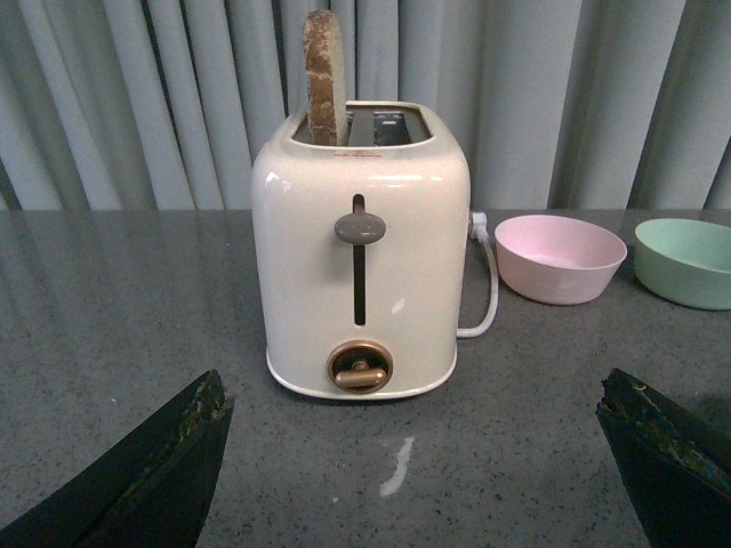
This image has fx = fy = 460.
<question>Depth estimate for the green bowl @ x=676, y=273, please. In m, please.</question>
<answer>0.394 m</answer>
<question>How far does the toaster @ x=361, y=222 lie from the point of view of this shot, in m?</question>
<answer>0.210 m</answer>
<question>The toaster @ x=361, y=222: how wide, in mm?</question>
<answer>116 mm</answer>
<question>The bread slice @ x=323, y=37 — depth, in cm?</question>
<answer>27.5 cm</answer>
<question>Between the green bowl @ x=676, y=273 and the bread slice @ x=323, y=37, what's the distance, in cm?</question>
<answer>35.0 cm</answer>
